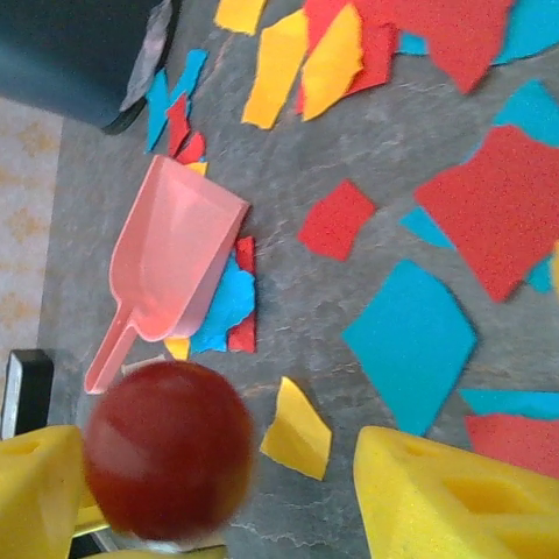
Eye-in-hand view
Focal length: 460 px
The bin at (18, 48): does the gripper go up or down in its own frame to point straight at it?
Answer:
It's up.
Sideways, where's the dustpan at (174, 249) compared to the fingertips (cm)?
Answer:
3.8 centimeters left, roughly.
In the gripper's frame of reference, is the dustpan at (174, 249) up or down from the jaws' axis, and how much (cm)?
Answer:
Shift 7.6 centimeters down.
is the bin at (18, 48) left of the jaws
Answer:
yes
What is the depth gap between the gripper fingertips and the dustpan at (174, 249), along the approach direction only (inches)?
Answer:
11.3 inches more.
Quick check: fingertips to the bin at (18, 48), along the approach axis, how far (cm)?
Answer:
The bin at (18, 48): 37.4 centimeters.
